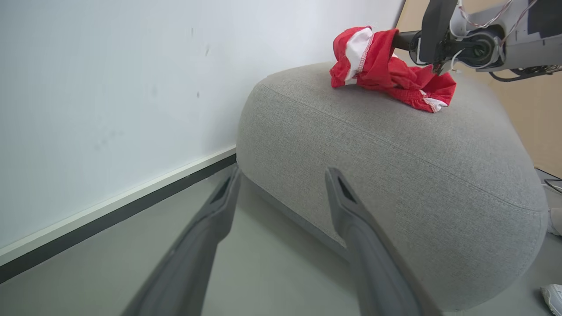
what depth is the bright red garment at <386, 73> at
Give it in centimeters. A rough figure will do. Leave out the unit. 32
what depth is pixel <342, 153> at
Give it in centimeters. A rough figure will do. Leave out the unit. 34
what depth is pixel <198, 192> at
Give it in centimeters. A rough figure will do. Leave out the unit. 57
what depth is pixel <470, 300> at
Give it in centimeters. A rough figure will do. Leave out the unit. 31
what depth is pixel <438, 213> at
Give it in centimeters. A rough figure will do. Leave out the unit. 29
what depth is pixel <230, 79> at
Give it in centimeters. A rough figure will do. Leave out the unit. 53
